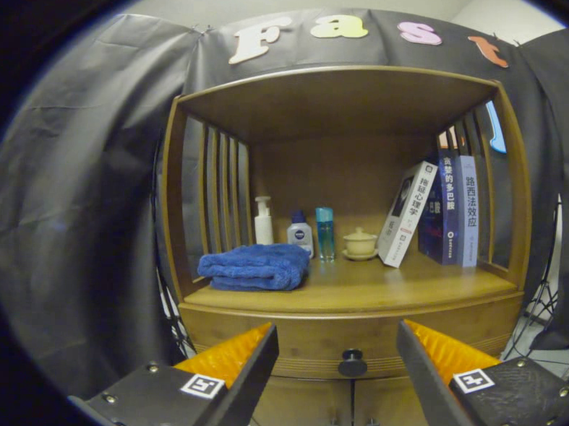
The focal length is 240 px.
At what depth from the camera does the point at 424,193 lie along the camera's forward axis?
1.313 ft

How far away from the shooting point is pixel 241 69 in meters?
0.738

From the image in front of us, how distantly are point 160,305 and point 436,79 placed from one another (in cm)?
102.1

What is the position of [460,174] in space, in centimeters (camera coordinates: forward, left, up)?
(35.3, -32.3, 9.6)

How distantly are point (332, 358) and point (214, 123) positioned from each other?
1.760 feet

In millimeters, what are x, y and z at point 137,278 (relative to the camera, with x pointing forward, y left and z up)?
(685, 536, -234)

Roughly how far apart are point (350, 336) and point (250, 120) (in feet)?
1.607

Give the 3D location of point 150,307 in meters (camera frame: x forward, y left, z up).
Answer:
(0.676, 0.497, -0.352)

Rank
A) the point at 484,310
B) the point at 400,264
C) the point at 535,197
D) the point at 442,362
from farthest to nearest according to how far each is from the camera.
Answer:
the point at 535,197 > the point at 400,264 > the point at 484,310 > the point at 442,362

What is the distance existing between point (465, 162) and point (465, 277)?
0.250 metres

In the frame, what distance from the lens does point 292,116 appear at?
1.532 ft

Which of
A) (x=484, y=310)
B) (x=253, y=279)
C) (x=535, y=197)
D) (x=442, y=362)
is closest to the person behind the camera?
(x=442, y=362)

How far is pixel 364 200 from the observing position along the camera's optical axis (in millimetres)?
597

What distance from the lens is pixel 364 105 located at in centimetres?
39.3

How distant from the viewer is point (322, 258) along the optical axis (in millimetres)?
547

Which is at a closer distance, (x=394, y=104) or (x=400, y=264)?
(x=394, y=104)

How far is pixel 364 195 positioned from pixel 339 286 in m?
0.333

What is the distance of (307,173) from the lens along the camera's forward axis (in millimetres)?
634

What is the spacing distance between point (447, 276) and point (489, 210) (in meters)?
0.158

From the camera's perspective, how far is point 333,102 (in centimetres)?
39.4

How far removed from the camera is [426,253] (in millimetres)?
476

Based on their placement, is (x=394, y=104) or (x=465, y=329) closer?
(x=465, y=329)
